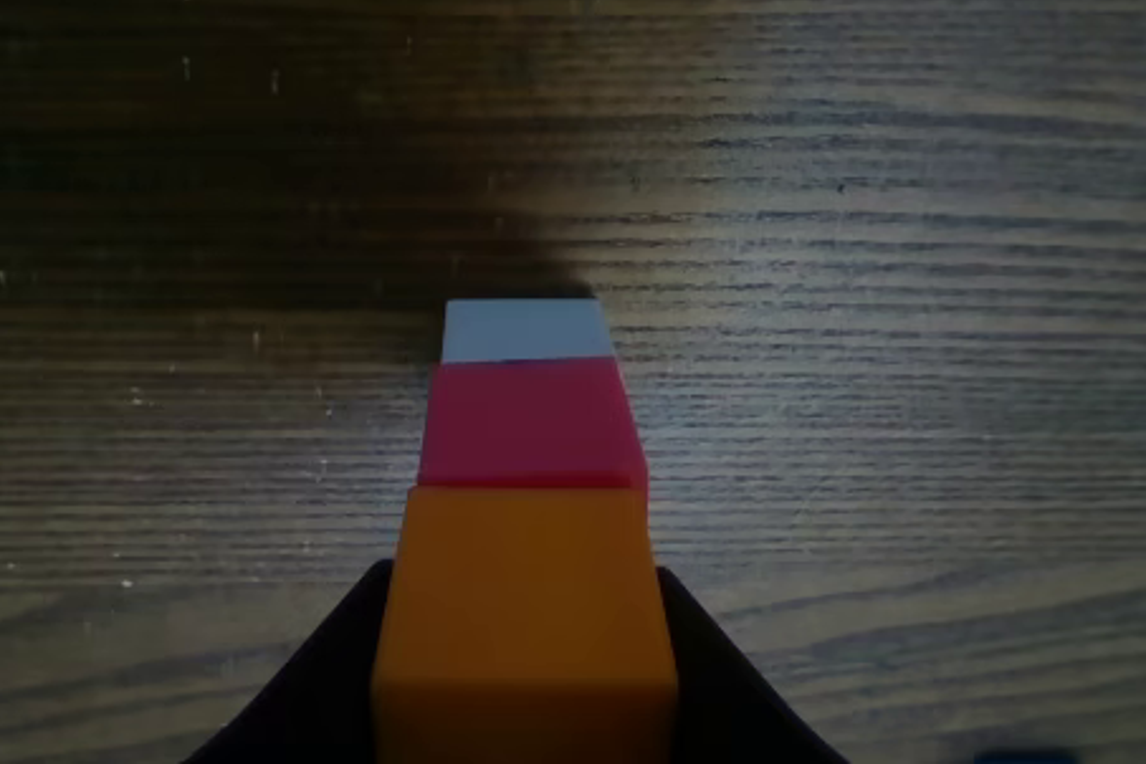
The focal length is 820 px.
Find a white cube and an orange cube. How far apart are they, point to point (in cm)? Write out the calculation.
White cube: at (529, 330), depth: about 12.7 cm
Orange cube: at (524, 600), depth: about 7.6 cm
Difference in the image plane: about 2.4 cm
Depth difference = 12.7 - 7.6 = 5.1 cm
Distance = sqrt(difference in the image plane^2 + depth difference^2) = sqrt(2.4^2 + 5.1^2) = 5.6 cm
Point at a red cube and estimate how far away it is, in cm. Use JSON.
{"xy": [529, 428], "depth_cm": 10.0}
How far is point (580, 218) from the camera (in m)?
0.134
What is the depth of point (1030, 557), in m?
0.165
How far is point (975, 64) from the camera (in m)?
0.127
